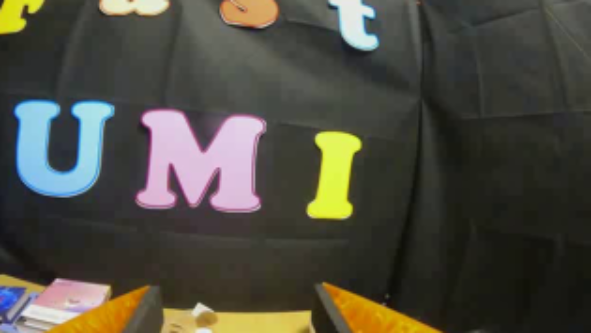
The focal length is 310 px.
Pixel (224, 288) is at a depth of 0.848 meters.
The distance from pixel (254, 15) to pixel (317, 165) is 0.582 meters.
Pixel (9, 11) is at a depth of 0.608 meters.
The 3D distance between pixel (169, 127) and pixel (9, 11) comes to 0.854 meters.
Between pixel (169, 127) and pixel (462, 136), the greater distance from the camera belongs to pixel (462, 136).
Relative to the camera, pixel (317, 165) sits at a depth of 0.934 meters.
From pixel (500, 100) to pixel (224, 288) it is 1.075 meters.
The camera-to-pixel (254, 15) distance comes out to 0.884 meters.
